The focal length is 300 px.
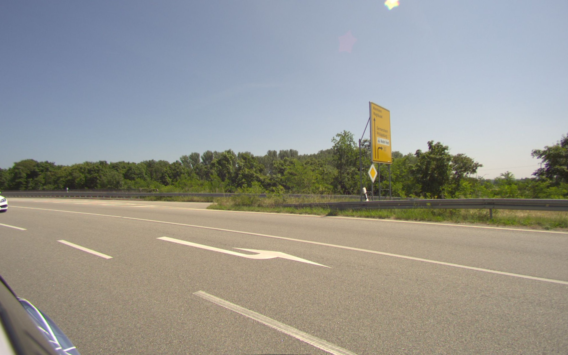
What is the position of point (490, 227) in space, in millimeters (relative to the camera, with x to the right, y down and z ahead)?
(5701, 1338, 7967)

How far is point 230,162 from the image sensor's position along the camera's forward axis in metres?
34.2

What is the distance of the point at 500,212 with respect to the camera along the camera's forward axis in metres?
9.40

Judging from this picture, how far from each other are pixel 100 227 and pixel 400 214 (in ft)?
33.0

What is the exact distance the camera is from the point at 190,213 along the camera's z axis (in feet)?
46.1

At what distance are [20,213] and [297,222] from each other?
14.5 m

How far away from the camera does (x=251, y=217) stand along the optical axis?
1178cm

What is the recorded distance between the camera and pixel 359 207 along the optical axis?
452 inches

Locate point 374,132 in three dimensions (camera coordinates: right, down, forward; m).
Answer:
(3.94, -1.78, 12.24)

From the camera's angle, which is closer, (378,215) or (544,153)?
(378,215)

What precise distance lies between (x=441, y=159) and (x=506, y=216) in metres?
12.5

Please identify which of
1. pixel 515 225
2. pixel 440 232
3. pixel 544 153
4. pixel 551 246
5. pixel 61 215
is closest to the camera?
pixel 551 246

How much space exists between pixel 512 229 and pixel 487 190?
13722 millimetres

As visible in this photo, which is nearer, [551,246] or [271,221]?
[551,246]

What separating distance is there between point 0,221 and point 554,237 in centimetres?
1788

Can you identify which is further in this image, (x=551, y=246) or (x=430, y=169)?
(x=430, y=169)

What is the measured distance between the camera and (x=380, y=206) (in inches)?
424

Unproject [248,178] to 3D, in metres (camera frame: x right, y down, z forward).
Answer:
(-3.76, 0.20, 35.67)

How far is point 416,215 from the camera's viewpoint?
9785 millimetres

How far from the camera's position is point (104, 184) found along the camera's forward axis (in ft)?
236

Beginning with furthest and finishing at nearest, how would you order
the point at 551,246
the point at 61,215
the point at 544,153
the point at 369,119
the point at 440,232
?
1. the point at 544,153
2. the point at 61,215
3. the point at 369,119
4. the point at 440,232
5. the point at 551,246

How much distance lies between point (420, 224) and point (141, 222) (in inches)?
362

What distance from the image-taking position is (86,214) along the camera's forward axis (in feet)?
45.1
